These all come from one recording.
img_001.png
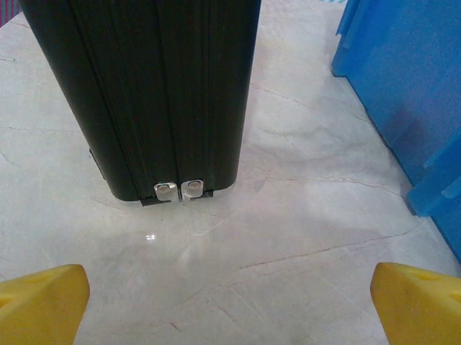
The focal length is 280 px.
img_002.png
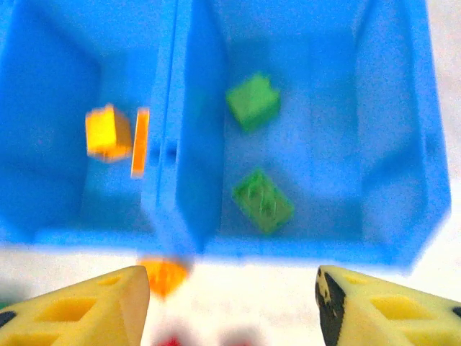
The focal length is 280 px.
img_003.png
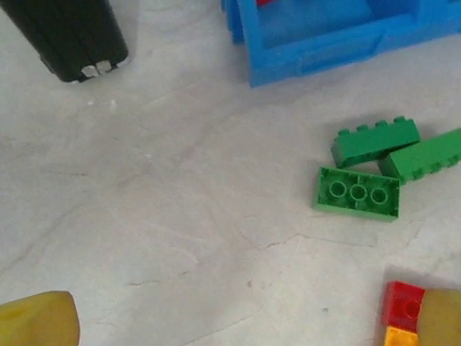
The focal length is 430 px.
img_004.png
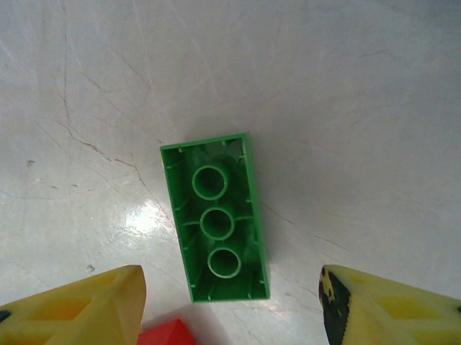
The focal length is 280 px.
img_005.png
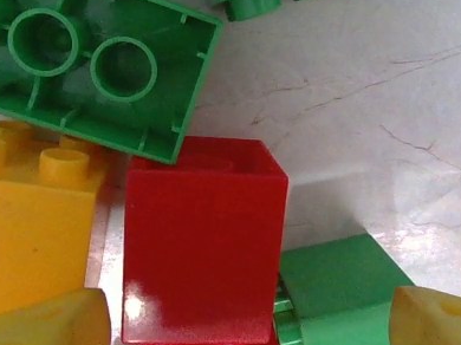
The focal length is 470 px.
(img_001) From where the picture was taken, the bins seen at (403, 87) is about 16.9 centimetres away.
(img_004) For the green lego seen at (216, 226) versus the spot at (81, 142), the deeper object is the spot at (81, 142).
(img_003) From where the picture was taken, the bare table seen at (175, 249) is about 34.4 centimetres away.
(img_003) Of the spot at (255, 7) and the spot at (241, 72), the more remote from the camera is the spot at (241, 72).
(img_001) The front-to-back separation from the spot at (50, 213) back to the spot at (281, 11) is 17.0 centimetres.
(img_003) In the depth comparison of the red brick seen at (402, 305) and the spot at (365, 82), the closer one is the red brick seen at (402, 305).
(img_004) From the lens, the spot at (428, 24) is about 10.1 centimetres away.
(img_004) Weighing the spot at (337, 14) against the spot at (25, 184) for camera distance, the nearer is the spot at (337, 14).
